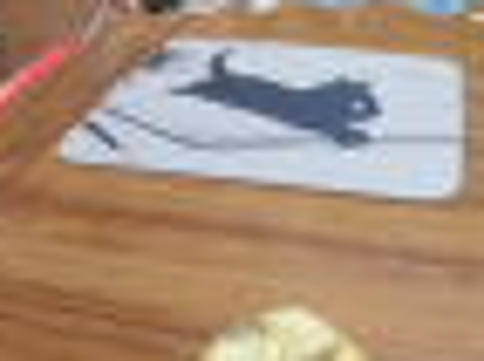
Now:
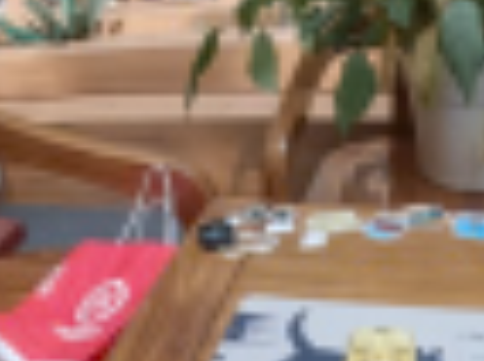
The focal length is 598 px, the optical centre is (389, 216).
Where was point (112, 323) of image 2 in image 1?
hidden
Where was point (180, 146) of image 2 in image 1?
out of view
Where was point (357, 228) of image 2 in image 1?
out of view
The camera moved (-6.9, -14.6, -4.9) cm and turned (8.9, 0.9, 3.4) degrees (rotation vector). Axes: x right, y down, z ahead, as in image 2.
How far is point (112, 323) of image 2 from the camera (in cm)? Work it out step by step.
Match in image 1: hidden, so can't triangulate
Estimated depth ≈ 70.0 cm
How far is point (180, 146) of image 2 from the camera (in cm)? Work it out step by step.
Match in image 1: out of view, so can't triangulate
Estimated depth ≈ 175.0 cm
